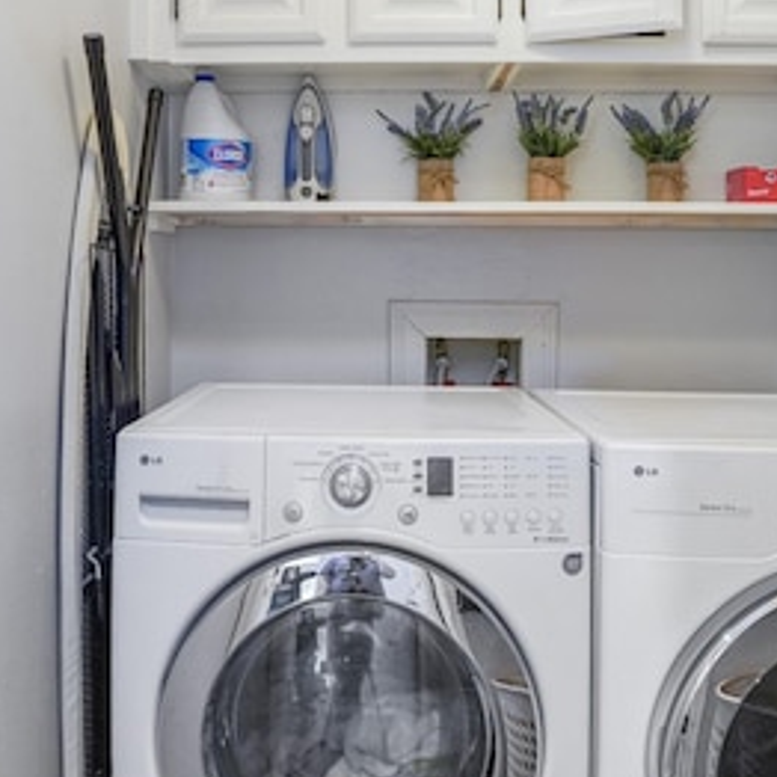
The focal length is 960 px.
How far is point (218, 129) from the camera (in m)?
2.078
